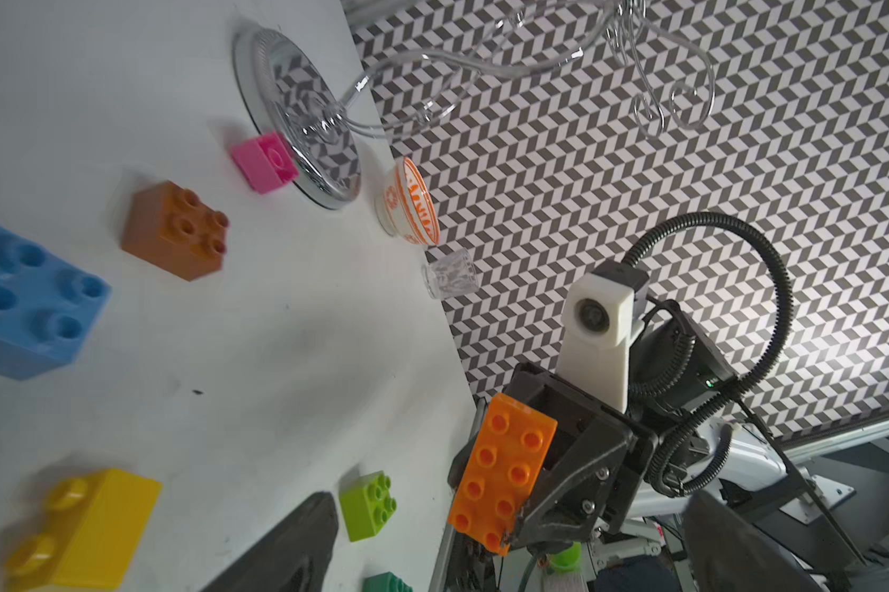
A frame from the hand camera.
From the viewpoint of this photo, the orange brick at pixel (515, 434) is 156 mm away.
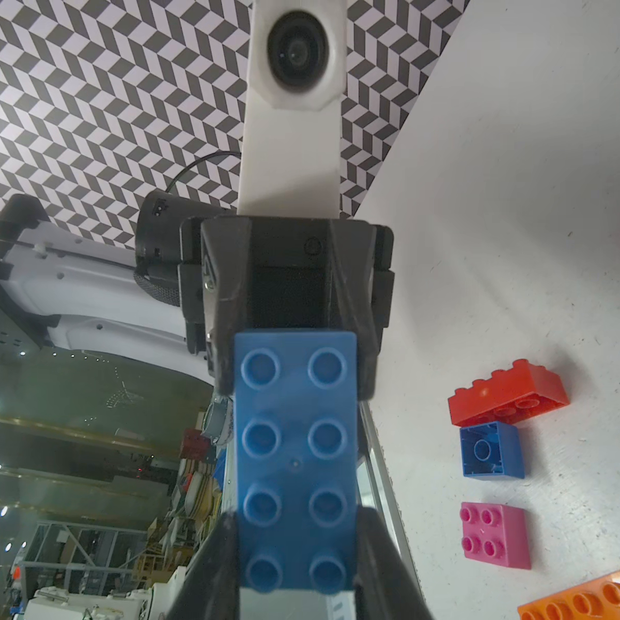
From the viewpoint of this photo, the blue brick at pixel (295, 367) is 89 mm away.
